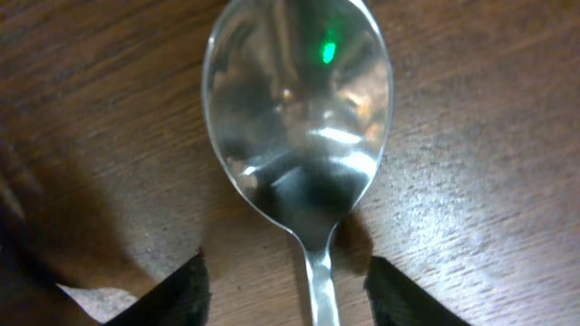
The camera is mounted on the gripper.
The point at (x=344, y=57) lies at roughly 7 centimeters from the camera.
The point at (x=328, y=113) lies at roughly 7 centimeters from the camera.
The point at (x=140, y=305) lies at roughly 6 centimeters from the camera.
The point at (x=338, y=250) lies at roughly 10 centimeters from the camera.
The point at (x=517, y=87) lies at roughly 8 centimeters from the camera.
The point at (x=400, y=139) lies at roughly 8 centimeters from the camera.
